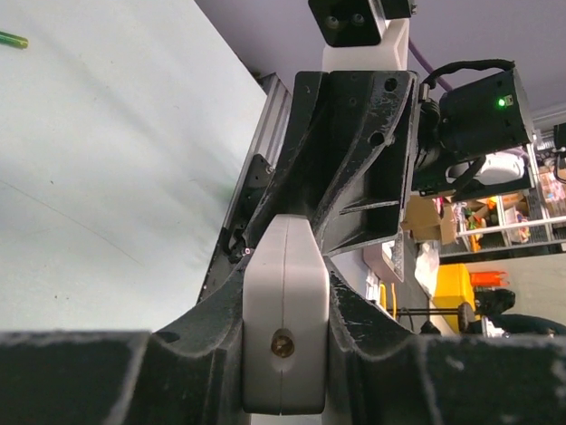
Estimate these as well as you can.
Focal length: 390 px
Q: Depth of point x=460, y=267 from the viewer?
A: Close to 406.9 centimetres.
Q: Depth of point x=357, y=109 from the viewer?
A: Close to 24.5 centimetres.
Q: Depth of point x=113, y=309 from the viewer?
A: Close to 43.0 centimetres.
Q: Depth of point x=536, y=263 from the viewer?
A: Close to 382.8 centimetres.
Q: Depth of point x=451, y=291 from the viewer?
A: Close to 392.5 centimetres.
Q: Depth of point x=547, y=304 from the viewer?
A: Close to 387.9 centimetres.
